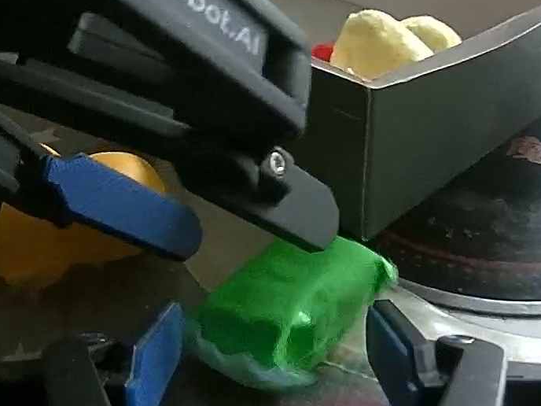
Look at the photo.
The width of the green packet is 0.038 metres.
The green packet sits 0.159 metres from the camera.
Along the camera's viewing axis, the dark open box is 0.236 metres out.
